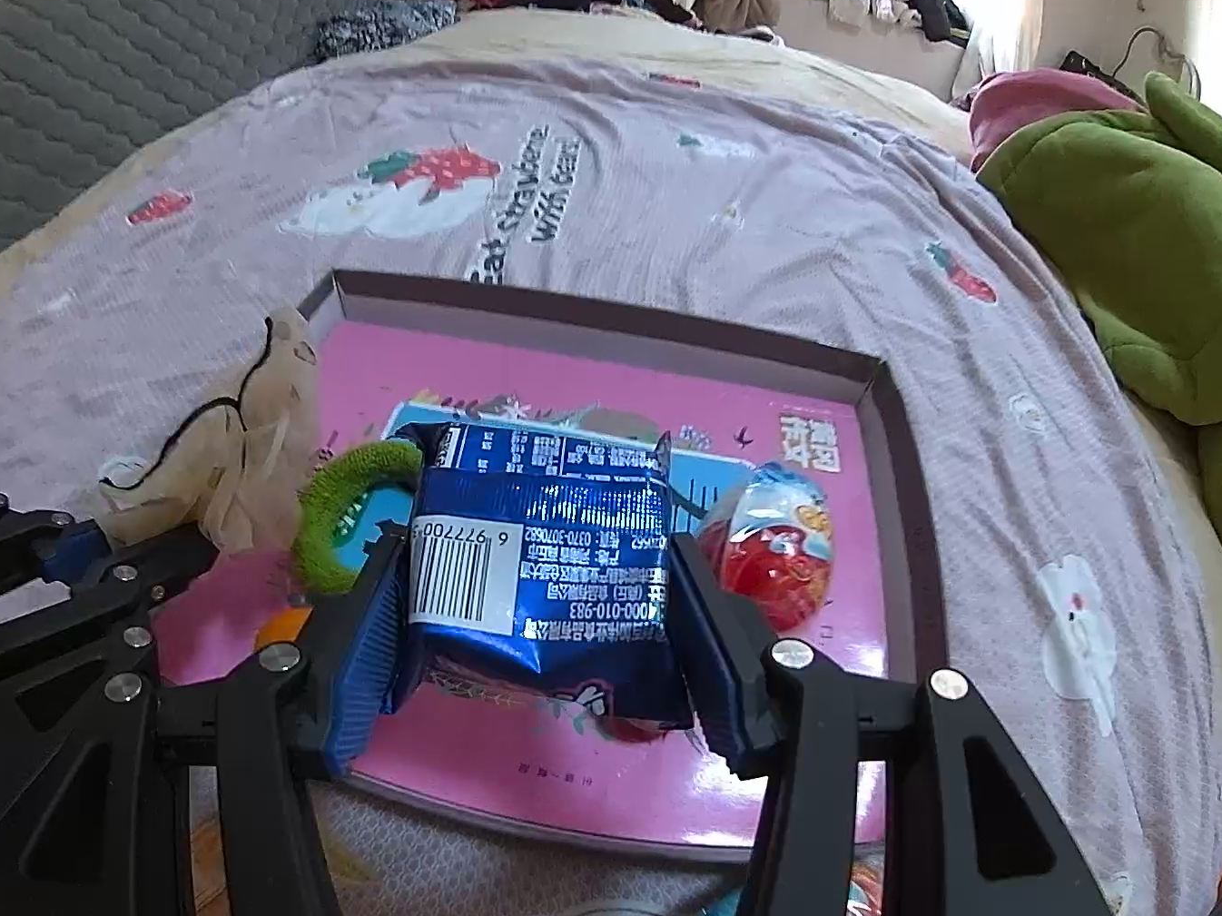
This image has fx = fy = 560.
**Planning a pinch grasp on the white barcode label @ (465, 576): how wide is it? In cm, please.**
roughly 2.0 cm

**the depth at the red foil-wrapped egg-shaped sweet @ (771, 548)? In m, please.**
roughly 0.153 m

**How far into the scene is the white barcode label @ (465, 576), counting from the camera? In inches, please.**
roughly 3.8 in

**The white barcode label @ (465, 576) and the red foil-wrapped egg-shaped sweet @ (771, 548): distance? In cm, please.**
roughly 10.1 cm

